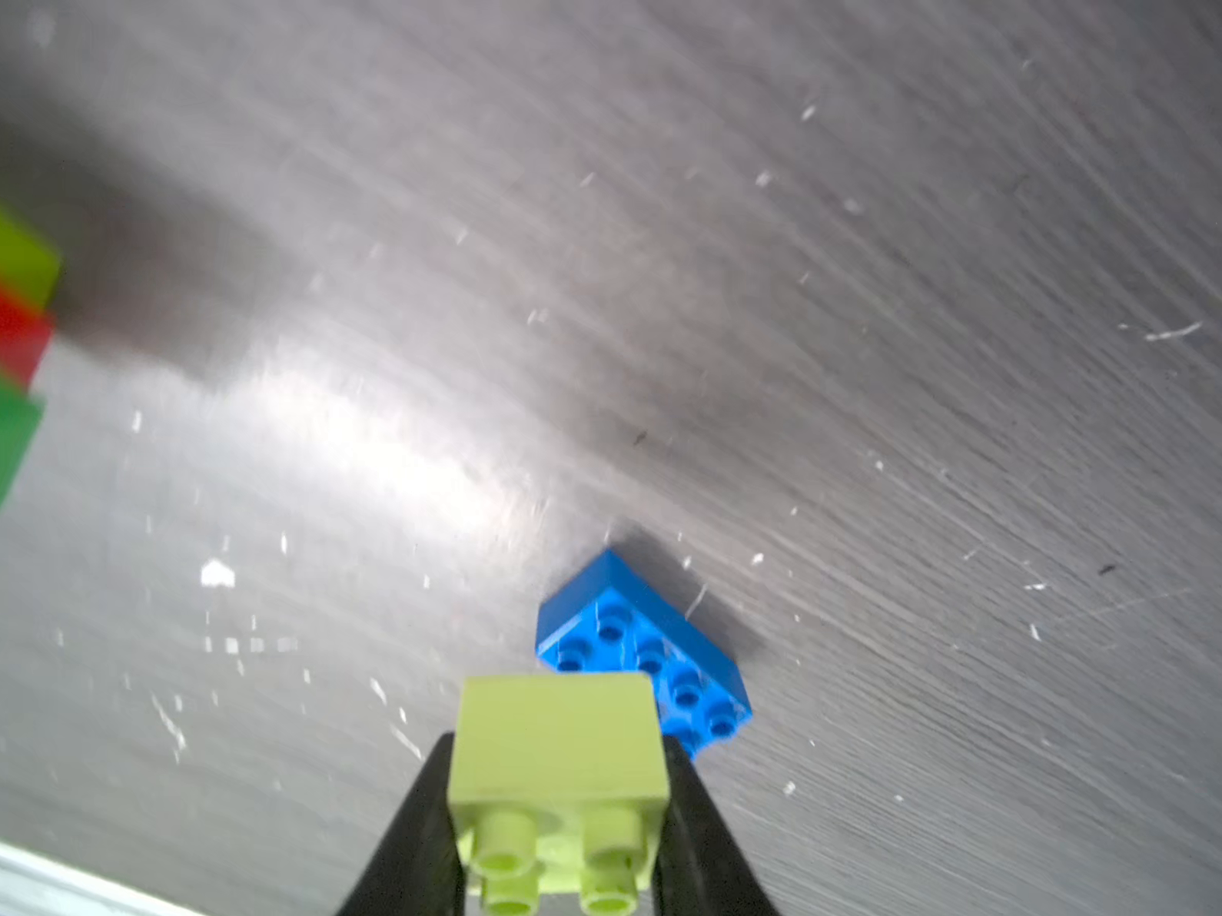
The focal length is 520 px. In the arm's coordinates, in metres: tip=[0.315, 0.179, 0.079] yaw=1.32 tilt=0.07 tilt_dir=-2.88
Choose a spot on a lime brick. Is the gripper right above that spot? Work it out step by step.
Lime brick: at (557, 717)
Going straight down, the gripper lands at: (575, 760)
Error right in the image ≈ -0.003 m
Error up in the image ≈ 0.015 m
Image right, in the arm's axes = (cos(yaw), sin(yaw)) = (cos(1.32), sin(1.32)) = (0.248, 0.969)
Image up, in the arm's axes = (-sin(yaw), cos(yaw)) = (-0.969, 0.248)
Move = error right × image right + error up × image up = -0.003 × (0.248, 0.969) + 0.015 × (-0.969, 0.248) = (-0.015, 0.001) m
Goal = tip + move = (0.315, 0.179) + (-0.015, 0.001) = (0.300, 0.180) m
Distance to move = √((-0.015)² + 0.001²) = 0.015 m
Lined up (within 0.02 m)? 0.015 < 0.02, so yes
